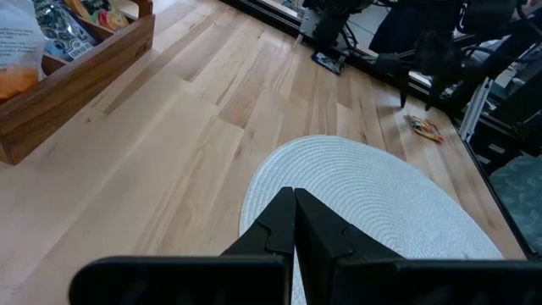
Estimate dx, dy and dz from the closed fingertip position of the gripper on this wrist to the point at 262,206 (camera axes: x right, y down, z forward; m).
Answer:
(-0.020, 0.032, 0.166)

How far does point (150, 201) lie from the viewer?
0.769ft

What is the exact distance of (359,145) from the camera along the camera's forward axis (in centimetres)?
42.0

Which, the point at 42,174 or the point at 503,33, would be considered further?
the point at 503,33

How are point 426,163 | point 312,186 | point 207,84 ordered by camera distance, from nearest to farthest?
1. point 312,186
2. point 207,84
3. point 426,163

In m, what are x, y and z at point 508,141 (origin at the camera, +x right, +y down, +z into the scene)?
(0.602, -0.035, 0.693)

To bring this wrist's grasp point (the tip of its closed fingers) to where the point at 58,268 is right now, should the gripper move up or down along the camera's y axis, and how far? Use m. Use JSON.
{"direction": "down", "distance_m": 0.056}

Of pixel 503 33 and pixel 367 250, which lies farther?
pixel 503 33

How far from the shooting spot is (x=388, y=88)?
640 millimetres

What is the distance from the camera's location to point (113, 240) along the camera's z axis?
0.20 meters

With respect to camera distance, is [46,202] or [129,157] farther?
[129,157]

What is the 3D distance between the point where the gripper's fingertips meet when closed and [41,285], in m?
0.18

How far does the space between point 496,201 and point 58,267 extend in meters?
0.61

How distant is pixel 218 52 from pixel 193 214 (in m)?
0.30

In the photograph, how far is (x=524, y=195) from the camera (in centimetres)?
205.6

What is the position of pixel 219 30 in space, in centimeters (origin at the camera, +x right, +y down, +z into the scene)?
(-9.9, -23.1, 50.5)

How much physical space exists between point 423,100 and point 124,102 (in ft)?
2.15

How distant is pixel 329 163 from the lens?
36.1 centimetres

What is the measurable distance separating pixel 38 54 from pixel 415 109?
0.65 m

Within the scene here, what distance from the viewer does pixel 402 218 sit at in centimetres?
34.7

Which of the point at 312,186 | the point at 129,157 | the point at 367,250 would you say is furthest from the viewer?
the point at 312,186

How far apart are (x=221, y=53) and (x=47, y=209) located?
333 mm

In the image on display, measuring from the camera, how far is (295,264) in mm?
244

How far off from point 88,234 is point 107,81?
177 mm

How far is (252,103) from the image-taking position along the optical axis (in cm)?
38.9

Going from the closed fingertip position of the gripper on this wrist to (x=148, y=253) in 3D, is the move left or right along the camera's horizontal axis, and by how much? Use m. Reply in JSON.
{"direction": "left", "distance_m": 0.104}

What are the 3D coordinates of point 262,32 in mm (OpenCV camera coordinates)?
(-23, -255, 571)
